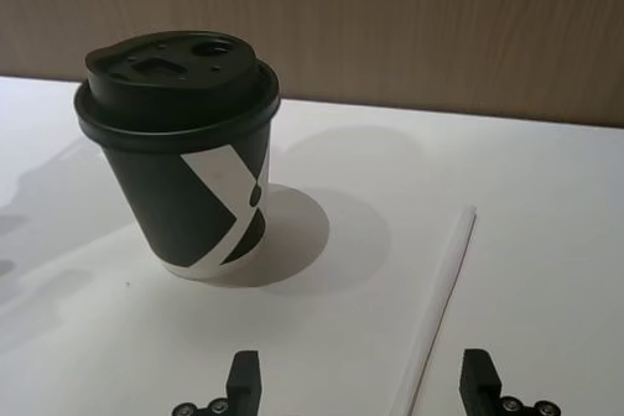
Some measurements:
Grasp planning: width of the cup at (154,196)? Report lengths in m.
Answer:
0.079 m
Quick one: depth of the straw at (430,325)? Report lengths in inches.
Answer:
9.1 in
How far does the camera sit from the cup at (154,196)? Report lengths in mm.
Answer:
202 mm
